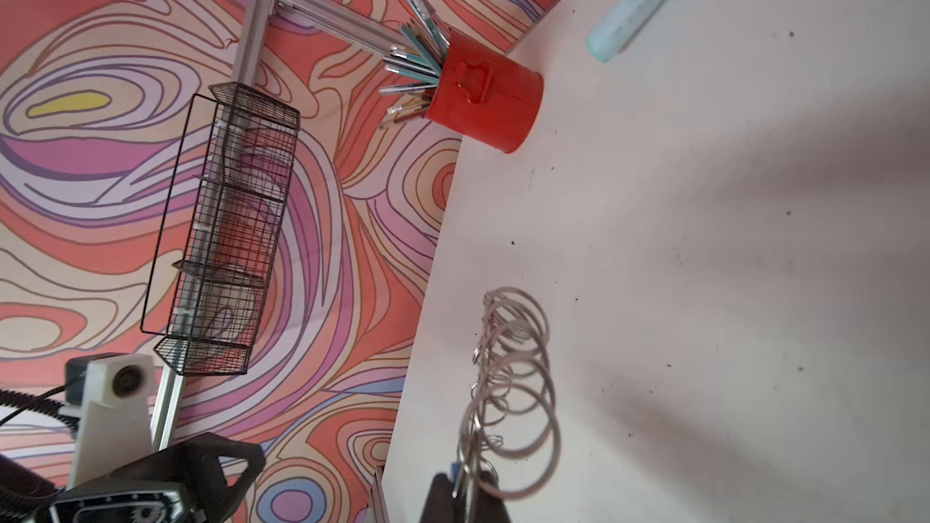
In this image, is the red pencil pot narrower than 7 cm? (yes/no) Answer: no
